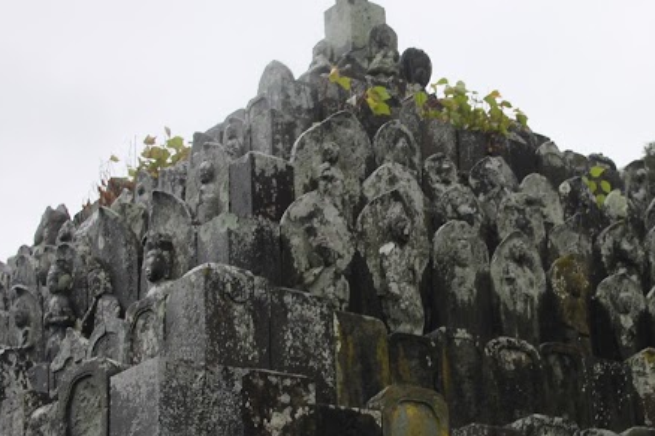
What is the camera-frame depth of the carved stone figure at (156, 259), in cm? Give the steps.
Opposite edges: (155, 232), (155, 291)
Physical size across the view ≈ 33.4 cm
Size in the image = 291 - 232 = 59 px
Focal length ≈ 1520 px
Distance from the camera = focal length · physical size / size in the image = 1520 · 33.4 / 59 = 860.5 cm
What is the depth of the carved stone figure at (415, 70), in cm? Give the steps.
Opposite edges: (415, 47), (415, 86)
Physical size across the view ≈ 30.4 cm
Size in the image = 86 - 47 = 39 px
Distance from the camera = focal length · physical size / size in the image = 1520 · 30.4 / 39 = 1184.8 cm
